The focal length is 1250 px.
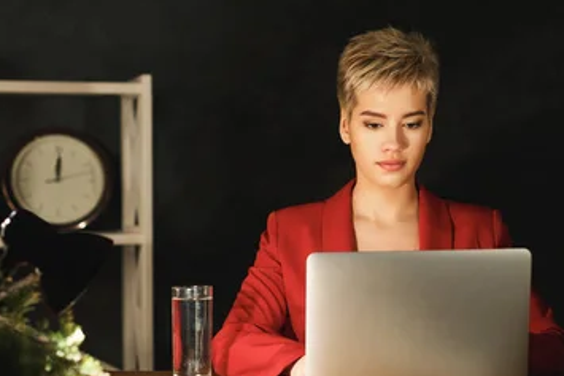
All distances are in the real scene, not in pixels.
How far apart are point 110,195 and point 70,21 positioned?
559 mm

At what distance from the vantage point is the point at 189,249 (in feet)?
12.3

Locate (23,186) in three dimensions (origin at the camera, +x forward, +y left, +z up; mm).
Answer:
(3400, 700, 4)

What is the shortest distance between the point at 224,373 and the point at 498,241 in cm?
69

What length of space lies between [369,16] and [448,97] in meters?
0.35

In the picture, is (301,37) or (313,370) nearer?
(313,370)

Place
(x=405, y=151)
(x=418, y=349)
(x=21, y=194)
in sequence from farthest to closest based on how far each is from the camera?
(x=21, y=194) > (x=405, y=151) > (x=418, y=349)

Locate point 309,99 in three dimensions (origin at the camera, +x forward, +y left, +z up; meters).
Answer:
(3.77, -0.08, 0.27)

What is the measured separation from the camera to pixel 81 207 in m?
3.41

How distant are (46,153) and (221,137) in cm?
56

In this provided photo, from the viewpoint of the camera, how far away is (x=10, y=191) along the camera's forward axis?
3.38m

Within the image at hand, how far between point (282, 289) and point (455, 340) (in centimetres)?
75

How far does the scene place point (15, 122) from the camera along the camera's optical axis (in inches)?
142

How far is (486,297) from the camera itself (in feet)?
6.53

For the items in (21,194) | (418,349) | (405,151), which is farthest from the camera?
(21,194)

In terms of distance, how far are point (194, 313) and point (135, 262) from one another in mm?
1238

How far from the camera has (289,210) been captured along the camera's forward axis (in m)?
2.76

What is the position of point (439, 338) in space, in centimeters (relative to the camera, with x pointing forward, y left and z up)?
(199, -25, -24)

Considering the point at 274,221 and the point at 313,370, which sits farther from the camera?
the point at 274,221

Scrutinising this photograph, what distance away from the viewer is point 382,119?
8.54ft

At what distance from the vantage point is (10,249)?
182cm

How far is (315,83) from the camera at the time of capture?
377 cm

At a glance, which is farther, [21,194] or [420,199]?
[21,194]
